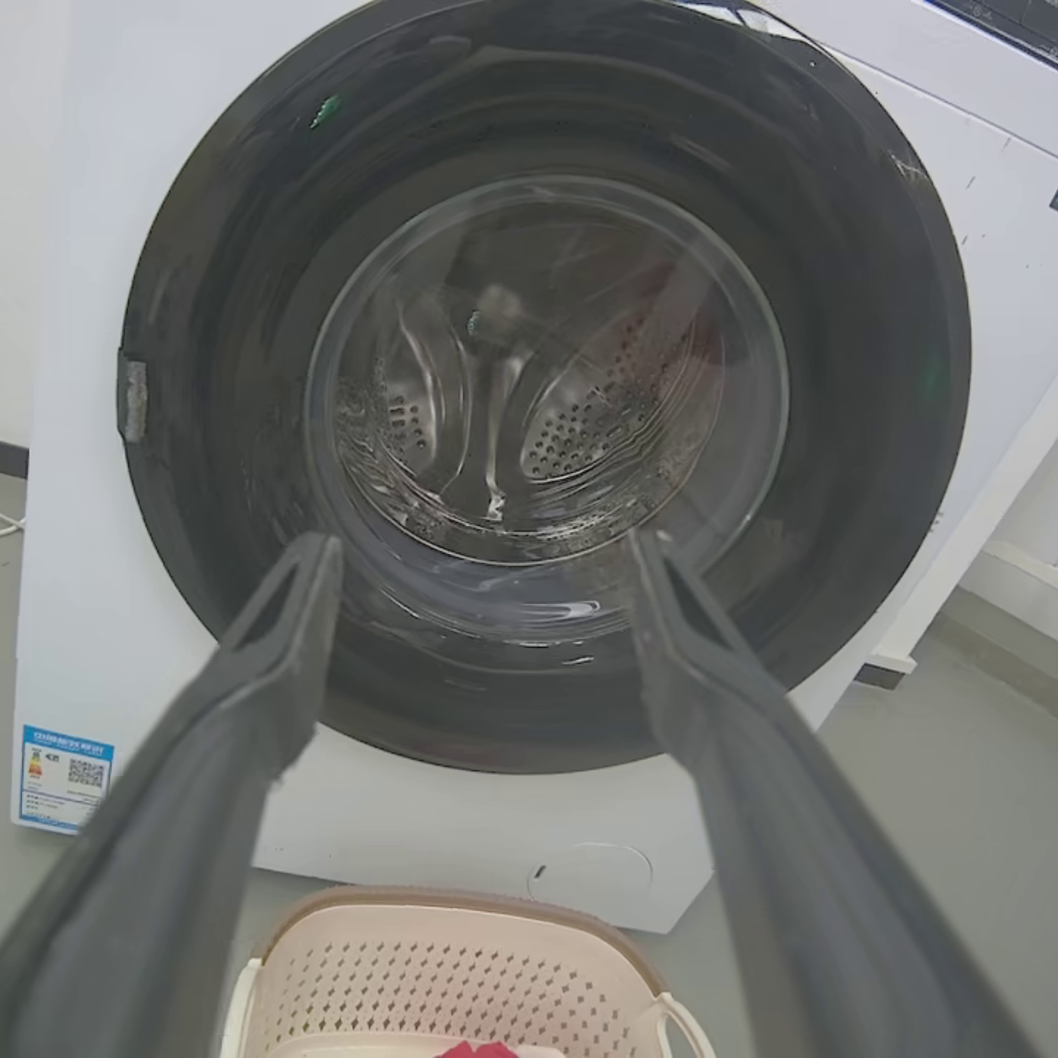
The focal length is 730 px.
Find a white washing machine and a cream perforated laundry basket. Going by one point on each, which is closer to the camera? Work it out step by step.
White washing machine: pixel (535, 276), depth ≈ 44.3 cm
Cream perforated laundry basket: pixel (398, 972), depth ≈ 54.9 cm
Compare the depths: 44.3 < 54.9
Closer to the camera: white washing machine
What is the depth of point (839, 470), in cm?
44.5
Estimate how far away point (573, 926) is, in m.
0.551
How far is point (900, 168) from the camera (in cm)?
35.6
